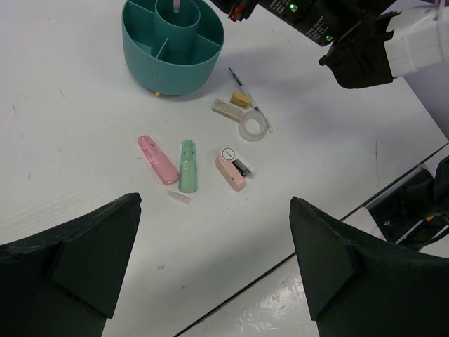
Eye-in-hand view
Measured at the fingertips, my distance to the teal organiser seen at (172, 48) is 326 millimetres.
Depth-wise, along the approach, the grey pen seen at (243, 89) lies in front of the fingers by 359 millimetres.
To grasp the grey pen seen at (243, 89), the jaws have to slide right.
